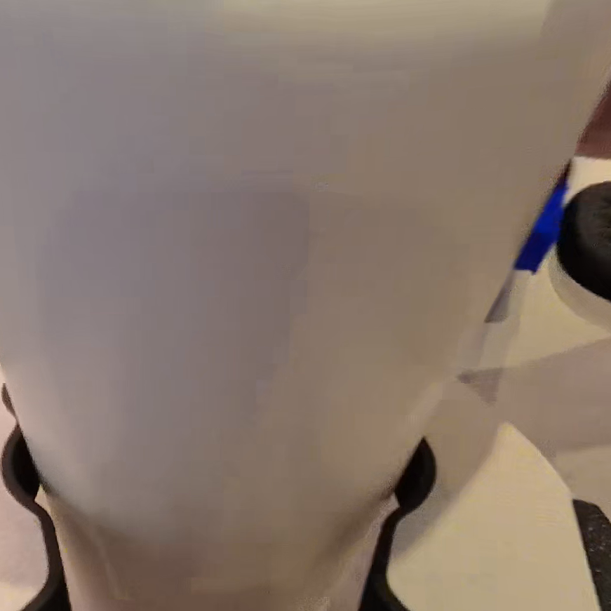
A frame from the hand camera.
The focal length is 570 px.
For the point at (46,443) and the white bottle at (229,171), whose distance to the camera is larger? Format: JSON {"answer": "point at (46,443)"}
At what distance from the camera does the point at (412,426) appear? In cm, please. Format: JSON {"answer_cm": 8.3}
Which is further into the scene, the point at (548,212) or the point at (165,197)? Format: JSON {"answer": "point at (548,212)"}
Where along the depth axis is the point at (487,430), counting from the camera? In cm, please. Format: JSON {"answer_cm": 10.6}
From this vantage point, how far off is the point at (445,59)? In cm, please. Format: JSON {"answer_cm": 4.7}
Does the point at (388,154) fall at a range of less than 7 cm from the camera? Format: JSON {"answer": true}
How far is the point at (548,212) away from the white bottle at (229,171)? In cm, please. Format: JSON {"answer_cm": 25.5}
